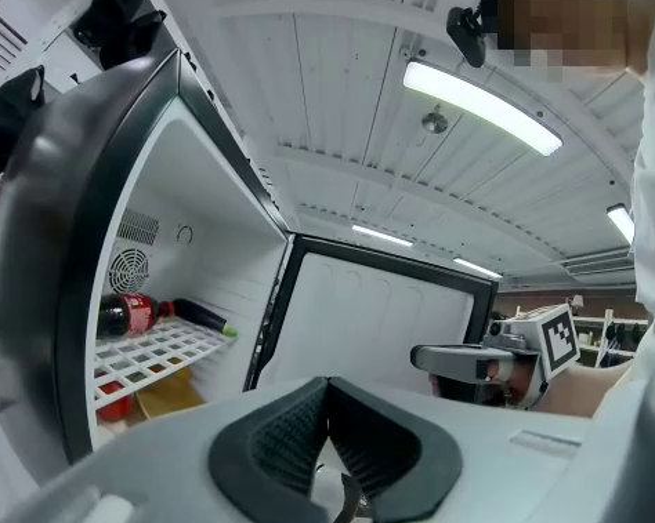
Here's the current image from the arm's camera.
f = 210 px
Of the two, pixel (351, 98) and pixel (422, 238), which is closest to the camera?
Pixel (351, 98) is nearer the lens.
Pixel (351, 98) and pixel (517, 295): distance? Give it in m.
My estimate is 5.94 m.
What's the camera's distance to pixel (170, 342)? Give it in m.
0.27 m, roughly.
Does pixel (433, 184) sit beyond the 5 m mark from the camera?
No
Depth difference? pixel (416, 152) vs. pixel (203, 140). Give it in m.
About 2.05 m.
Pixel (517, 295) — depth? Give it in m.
Its depth is about 4.32 m.
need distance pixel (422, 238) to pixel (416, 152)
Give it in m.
approx 2.69 m
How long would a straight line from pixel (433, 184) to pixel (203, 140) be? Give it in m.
I'd say 3.11 m.
